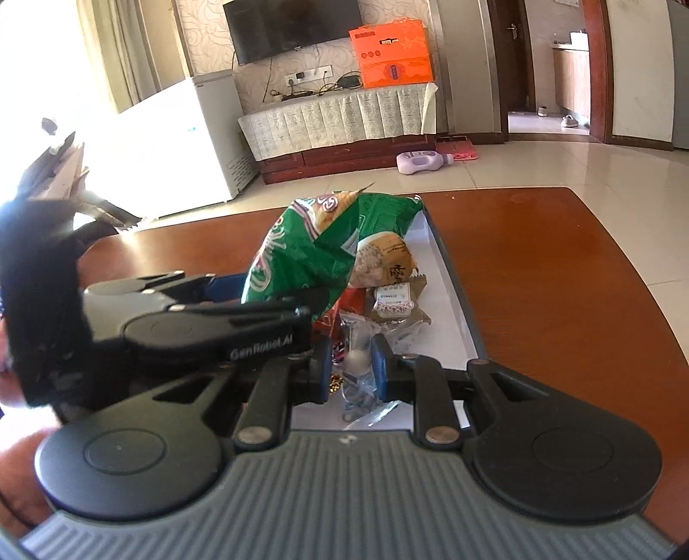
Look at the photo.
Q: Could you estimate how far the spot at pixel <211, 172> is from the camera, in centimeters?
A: About 184.7 centimeters.
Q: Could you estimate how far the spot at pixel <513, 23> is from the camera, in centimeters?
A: About 230.6 centimeters.
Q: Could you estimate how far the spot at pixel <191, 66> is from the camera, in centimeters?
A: About 197.5 centimeters.
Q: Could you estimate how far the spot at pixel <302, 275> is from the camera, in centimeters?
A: About 20.0 centimeters.
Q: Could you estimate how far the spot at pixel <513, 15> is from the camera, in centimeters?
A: About 224.1 centimeters.
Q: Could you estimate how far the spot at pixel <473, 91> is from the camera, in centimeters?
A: About 182.6 centimeters.
